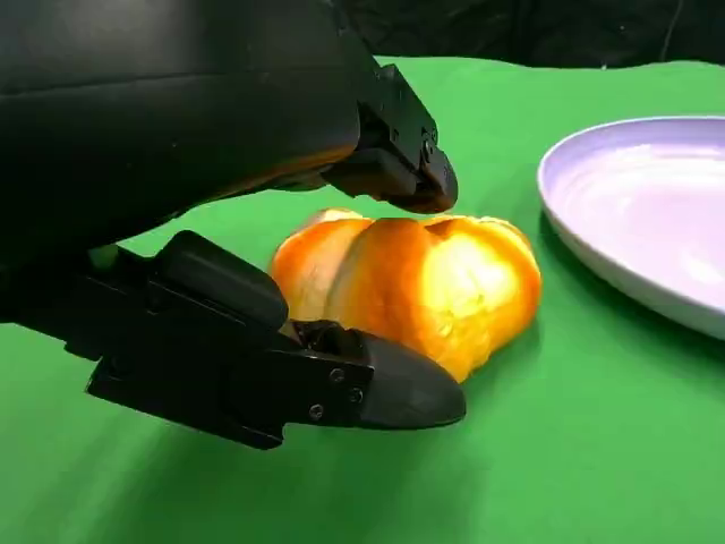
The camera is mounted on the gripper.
1. Judging from the image, how far is pixel 198,155 from pixel 76,334, in centimeters? Answer in JSON.
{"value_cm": 3.8}
2. how far is pixel 611,239 from pixel 210,125 in real life
(Unit: centimeters) Answer in JSON.
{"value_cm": 21.2}
3. Pixel 611,26 and pixel 198,155: which one is nearer to the camera? Answer in JSON.
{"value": "pixel 198,155"}
4. Depth-wise, pixel 611,239 or pixel 272,370: which comes first? Answer in JSON.
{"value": "pixel 272,370"}
5. distance from pixel 611,26 to pixel 186,385, in centimeters? Answer in JSON.
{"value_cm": 92.3}
